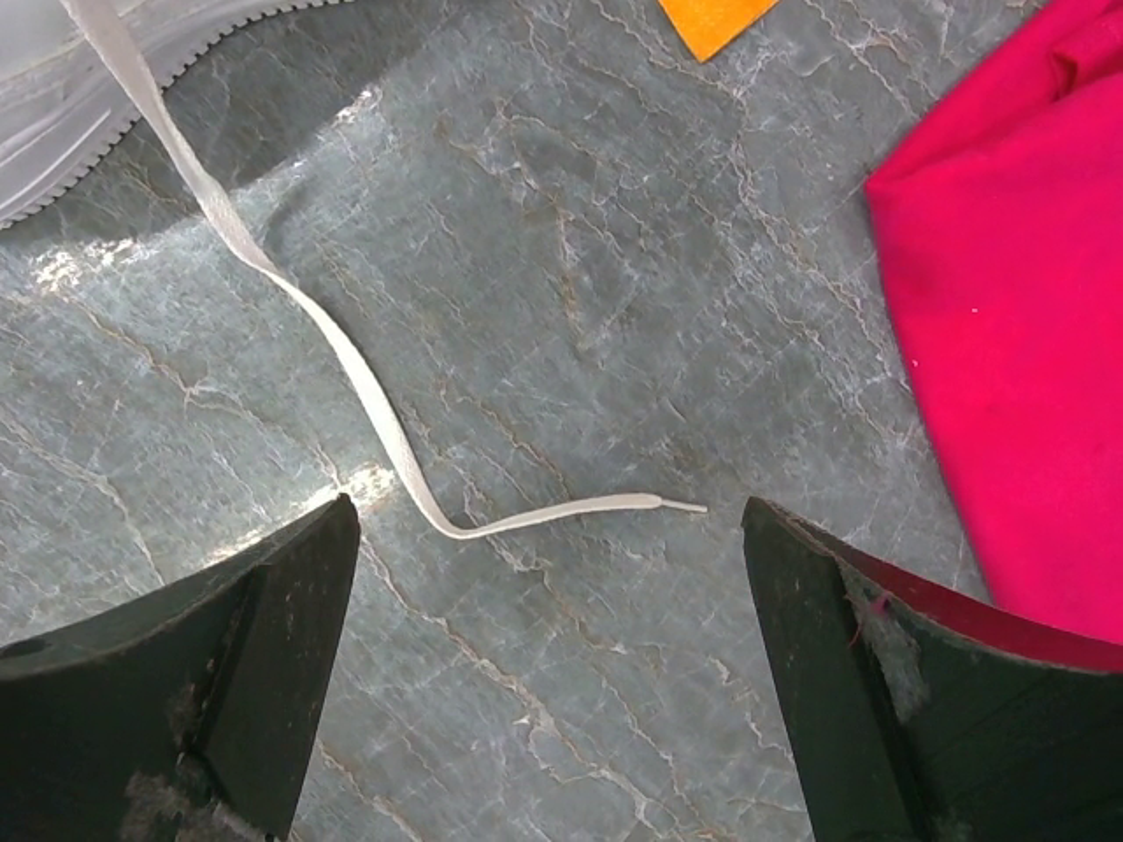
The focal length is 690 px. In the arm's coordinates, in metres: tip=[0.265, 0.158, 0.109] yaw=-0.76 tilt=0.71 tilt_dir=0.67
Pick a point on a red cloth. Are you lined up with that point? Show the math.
Red cloth: pixel (995, 206)
Where the gripper would land if it went straight down: (518, 438)
Gap right in the image ~ 0.155 m
Gap up in the image ~ 0.077 m
Image right, in the arm's axes = (cos(yaw), sin(yaw)) = (cos(-0.76), sin(-0.76)) = (0.725, -0.689)
Image up, in the arm's axes = (-sin(yaw), cos(yaw)) = (0.689, 0.725)
Move = gap right * image right + gap up * image up = 0.155 * (0.725, -0.689) + 0.077 * (0.689, 0.725) = (0.165, -0.051) m
New position = tip + move = (0.265, 0.158) + (0.165, -0.051) = (0.430, 0.107) m
Distance to move = sqrt(0.165**2 + (-0.051)**2) = 0.173 m
Lined up (within 0.02 m)? 0.173 >= 0.02, so no
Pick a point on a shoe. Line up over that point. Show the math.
Shoe: pixel (64, 113)
Where the gripper would land if it went straight down: (518, 438)
Gap right in the image ~ -0.118 m
Gap up in the image ~ 0.096 m
Image right, in the arm's axes = (cos(yaw), sin(yaw)) = (cos(-0.76), sin(-0.76)) = (0.725, -0.689)
Image up, in the arm's axes = (-sin(yaw), cos(yaw)) = (0.689, 0.725)
Move = gap right * image right + gap up * image up = -0.118 * (0.725, -0.689) + 0.096 * (0.689, 0.725) = (-0.019, 0.151) m
New position = tip + move = (0.265, 0.158) + (-0.019, 0.151) = (0.246, 0.309) m
Distance to move = sqrt((-0.019)**2 + 0.151**2) = 0.152 m
Lined up before moving (within 0.02 m)? 0.152 >= 0.02, so no
